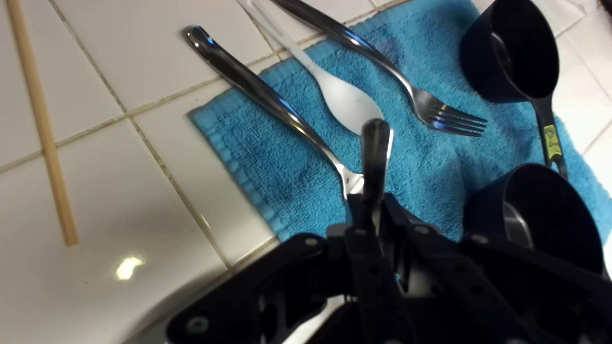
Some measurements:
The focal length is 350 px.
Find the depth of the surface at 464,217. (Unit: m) It's about 0.268 m away.
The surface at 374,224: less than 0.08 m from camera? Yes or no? No
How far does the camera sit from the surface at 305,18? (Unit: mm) It's about 268 mm away.
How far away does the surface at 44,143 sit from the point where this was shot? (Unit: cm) Estimated at 19.2 cm.
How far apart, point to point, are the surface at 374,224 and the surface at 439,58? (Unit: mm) They're about 222 mm apart.
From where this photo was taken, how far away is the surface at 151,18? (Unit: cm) The depth is 23.1 cm.
